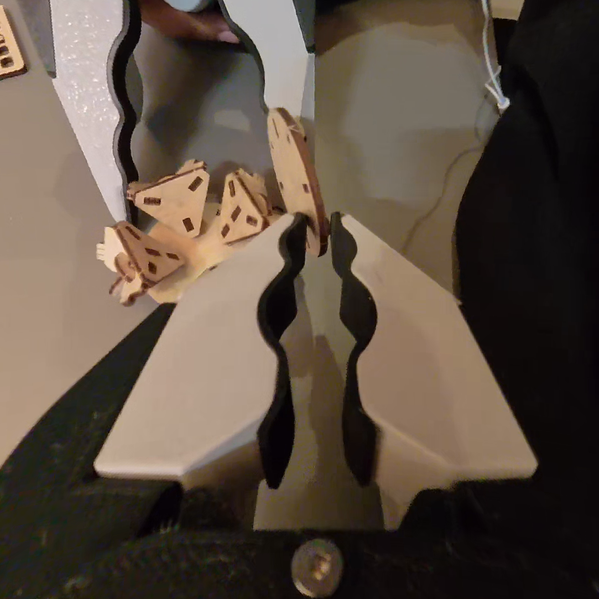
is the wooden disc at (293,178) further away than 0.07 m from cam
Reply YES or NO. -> YES.
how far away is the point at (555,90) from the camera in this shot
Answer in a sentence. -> Seen from the camera, the point at (555,90) lies at a depth of 0.171 m.
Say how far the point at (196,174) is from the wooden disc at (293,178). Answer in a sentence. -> The 3D distance between the point at (196,174) and the wooden disc at (293,178) comes to 0.050 m.
